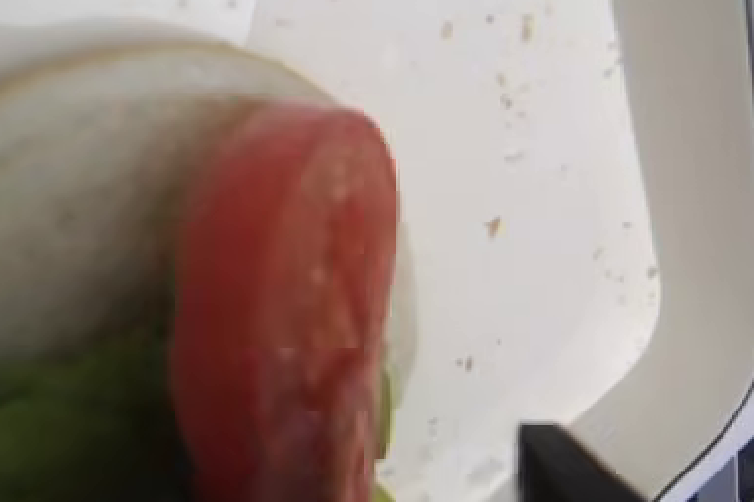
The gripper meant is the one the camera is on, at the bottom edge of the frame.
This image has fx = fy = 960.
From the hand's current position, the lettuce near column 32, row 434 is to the left.
